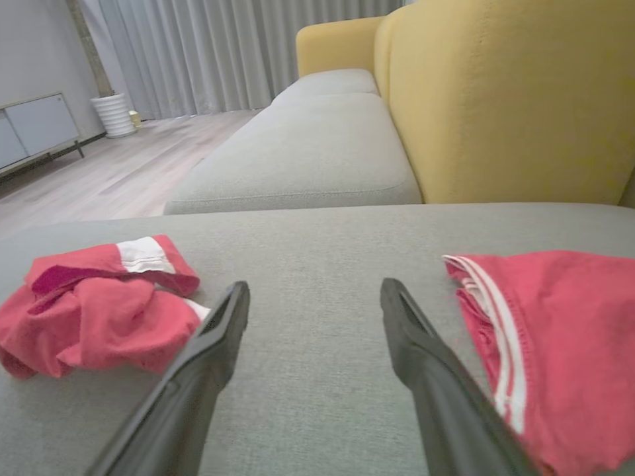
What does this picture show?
Two dark gripper fingers reach over a grey surface with a red and white cloth on each side, in front of a grey and yellow sofa.
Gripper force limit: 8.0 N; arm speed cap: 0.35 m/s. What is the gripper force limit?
The gripper force limit is 8.0 N.
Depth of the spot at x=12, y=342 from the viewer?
0.201 metres.
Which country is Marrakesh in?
Morocco
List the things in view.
Red and white cloths, gripper fingers, sofa, curtain, planter, cabinet
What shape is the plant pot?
It is round, roughly like a cylinder.
